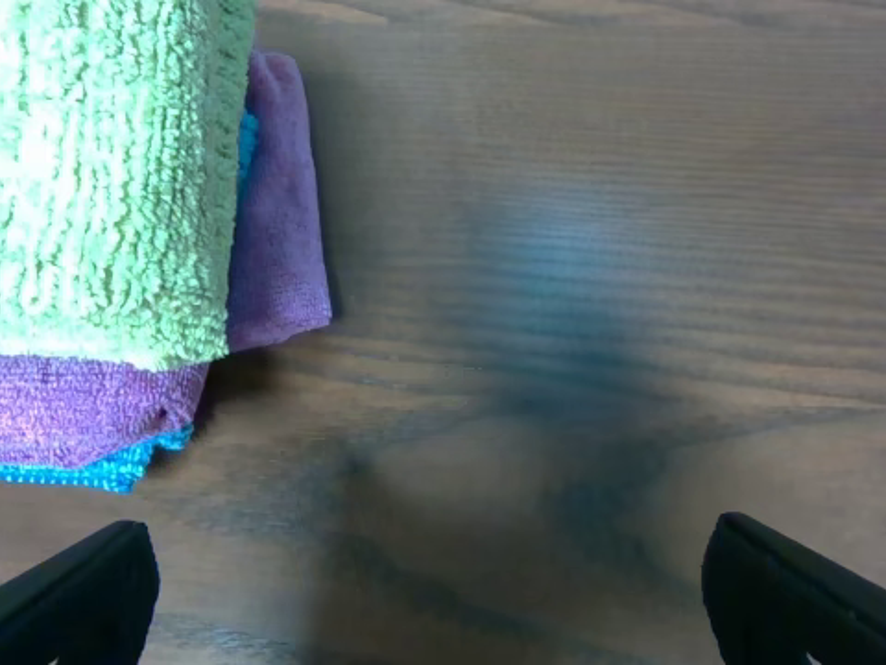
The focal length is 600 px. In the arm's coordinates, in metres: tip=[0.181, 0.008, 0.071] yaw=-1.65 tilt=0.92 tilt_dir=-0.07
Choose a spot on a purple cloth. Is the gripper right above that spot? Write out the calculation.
Purple cloth: pixel (0, 409)
Going straight down, the gripper lands at: (416, 583)
Offset right in the picture ≈ -0.087 m
Offset up in the picture ≈ 0.027 m
Picture right, in the arm's axes = (cos(yaw), sin(yaw)) = (cos(-1.65), sin(-1.65)) = (-0.079, -0.997)
Picture up, in the arm's axes = (-sin(yaw), cos(yaw)) = (0.997, -0.079)
Move = offset right × picture right + offset up × picture up = -0.087 × (-0.079, -0.997) + 0.027 × (0.997, -0.079) = (0.034, 0.085) m
New position = tip + move = (0.181, 0.008) + (0.034, 0.085) = (0.215, 0.093) m
Length of the move = √(0.034² + 0.085²) = 0.092 m
Lined up (within 0.02 m)? 0.092 ≥ 0.02, so no
